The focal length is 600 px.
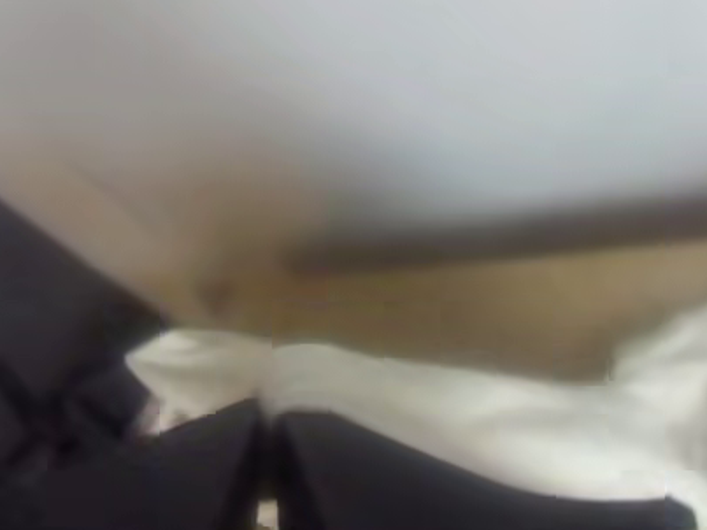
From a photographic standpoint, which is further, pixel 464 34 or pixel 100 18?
pixel 100 18

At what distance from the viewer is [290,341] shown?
2.722 ft

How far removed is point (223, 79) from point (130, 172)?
1.369 ft

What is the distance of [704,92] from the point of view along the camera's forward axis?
1.684 feet

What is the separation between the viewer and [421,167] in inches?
30.66

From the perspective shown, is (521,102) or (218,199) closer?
(521,102)

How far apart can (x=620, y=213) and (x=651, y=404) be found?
0.329 metres

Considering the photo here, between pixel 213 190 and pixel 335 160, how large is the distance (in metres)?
0.300

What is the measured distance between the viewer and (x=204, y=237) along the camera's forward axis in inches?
47.98

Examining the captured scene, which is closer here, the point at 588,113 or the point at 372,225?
the point at 588,113

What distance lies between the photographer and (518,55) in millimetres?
569

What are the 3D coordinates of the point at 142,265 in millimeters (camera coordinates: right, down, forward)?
(-564, 3, 1554)

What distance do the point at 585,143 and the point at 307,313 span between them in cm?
43.7

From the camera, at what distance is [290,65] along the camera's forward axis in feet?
2.283

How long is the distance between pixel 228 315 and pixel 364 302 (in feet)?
0.940

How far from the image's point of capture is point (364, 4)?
1.891ft

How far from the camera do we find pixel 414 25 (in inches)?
22.85

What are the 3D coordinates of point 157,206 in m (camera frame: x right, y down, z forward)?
(-0.397, -0.120, 1.174)

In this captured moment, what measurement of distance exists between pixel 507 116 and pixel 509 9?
0.146 meters

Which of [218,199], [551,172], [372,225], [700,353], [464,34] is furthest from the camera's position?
[218,199]

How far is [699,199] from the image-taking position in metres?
0.633

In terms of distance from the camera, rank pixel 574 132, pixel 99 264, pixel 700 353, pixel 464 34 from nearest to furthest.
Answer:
1. pixel 700 353
2. pixel 464 34
3. pixel 574 132
4. pixel 99 264

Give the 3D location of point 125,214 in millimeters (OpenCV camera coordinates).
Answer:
(-506, -112, 1275)
